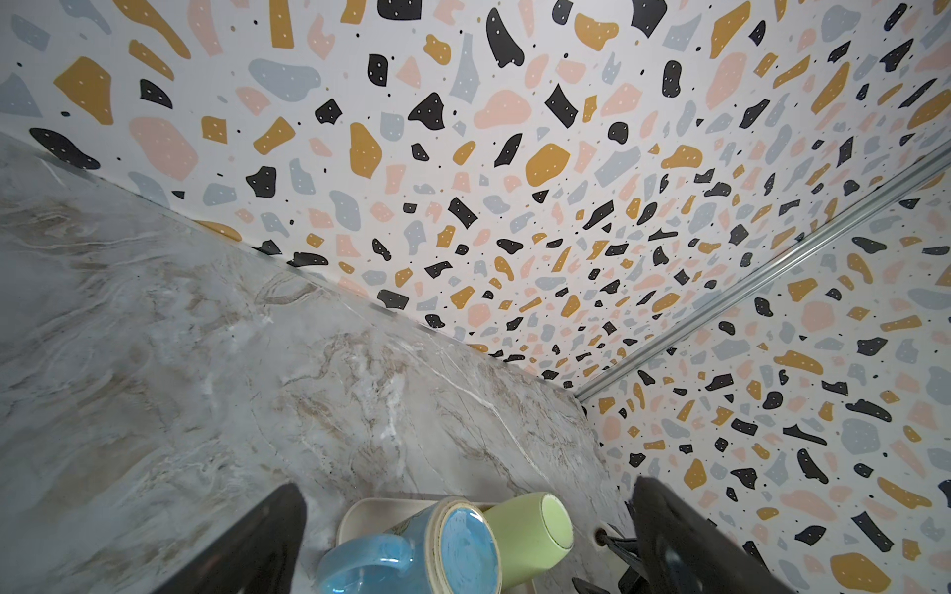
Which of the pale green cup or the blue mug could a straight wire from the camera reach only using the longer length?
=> the pale green cup
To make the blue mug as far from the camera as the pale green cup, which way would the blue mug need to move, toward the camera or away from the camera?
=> away from the camera
